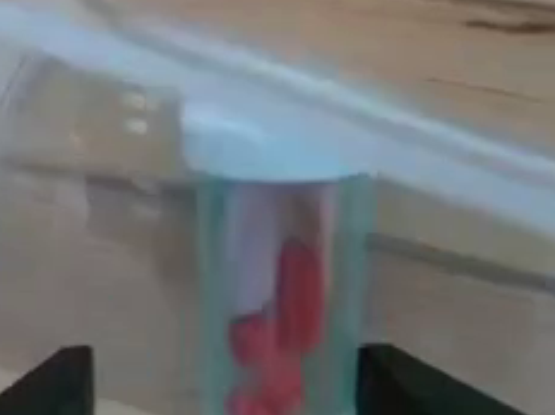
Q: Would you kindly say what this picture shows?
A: It shows a blurry close-up of a transparent, pale-capped container with red items inside, seen between two dark gripper fingers.
Q: is the camera less than 0.3 m away from the bottle at (x=284, y=368)
A: Yes.
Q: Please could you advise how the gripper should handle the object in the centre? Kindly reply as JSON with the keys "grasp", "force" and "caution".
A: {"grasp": "close the fingers on opposite sides of the body, below the lid", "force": "gentle but firm", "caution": "keep it steady so the contents do not spill if the lid is loose"}
Q: How far does the camera sit from point (x=536, y=397)? Measure in m. Tell me briefly.
A: Close to 0.130 m.
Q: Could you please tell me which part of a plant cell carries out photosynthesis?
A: The chloroplast
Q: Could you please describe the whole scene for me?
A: A clear container with a pale lid and several red pieces inside is in the middle of the view, with dark gripper fingers at the lower left and lower right. A pale, whitish strip runs diagonally across the upper part, with a wood-like surface above it. The image is quite blurry, so finer details are hard to make out.
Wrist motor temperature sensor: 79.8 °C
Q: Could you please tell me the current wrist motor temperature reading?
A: The wrist motor temperature reads 79.8 °C.
